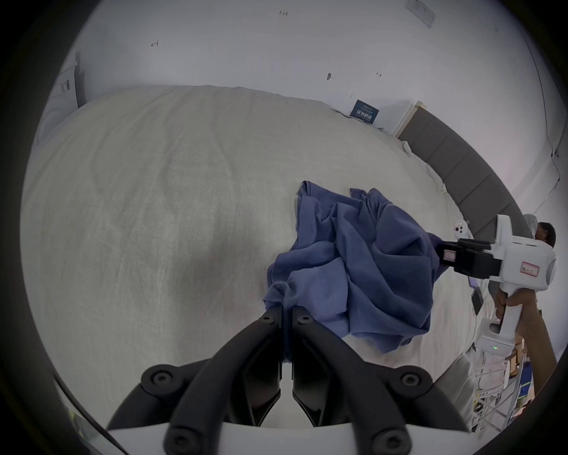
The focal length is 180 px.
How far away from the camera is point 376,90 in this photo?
0.741 meters

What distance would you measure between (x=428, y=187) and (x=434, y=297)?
1.624 feet

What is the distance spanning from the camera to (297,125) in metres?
0.474

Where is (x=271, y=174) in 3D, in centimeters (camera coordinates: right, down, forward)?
(-2.1, -9.3, 30.1)

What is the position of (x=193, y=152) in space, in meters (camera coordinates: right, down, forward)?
(-0.168, -0.139, 0.280)

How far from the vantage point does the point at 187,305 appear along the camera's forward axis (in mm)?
155

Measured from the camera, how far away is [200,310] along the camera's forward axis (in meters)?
0.158

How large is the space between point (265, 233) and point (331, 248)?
0.089 m

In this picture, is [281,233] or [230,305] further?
[281,233]

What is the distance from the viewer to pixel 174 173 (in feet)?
0.794

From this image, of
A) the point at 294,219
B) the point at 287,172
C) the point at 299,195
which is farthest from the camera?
the point at 287,172

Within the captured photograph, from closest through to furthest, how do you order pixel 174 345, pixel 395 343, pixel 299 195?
pixel 174 345
pixel 395 343
pixel 299 195

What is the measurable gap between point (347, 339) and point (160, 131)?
1.704 ft

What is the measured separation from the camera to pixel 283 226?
0.814ft

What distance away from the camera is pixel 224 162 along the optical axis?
28.5cm

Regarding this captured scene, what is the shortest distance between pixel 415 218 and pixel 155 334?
0.561m

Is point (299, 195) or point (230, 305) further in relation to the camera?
point (299, 195)

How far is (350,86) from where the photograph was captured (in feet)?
2.438

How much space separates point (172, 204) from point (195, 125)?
9.82 inches

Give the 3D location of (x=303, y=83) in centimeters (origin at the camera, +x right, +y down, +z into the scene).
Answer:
(10.2, -78.1, 73.7)

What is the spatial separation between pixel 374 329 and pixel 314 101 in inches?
40.69

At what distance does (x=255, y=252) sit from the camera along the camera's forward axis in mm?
214
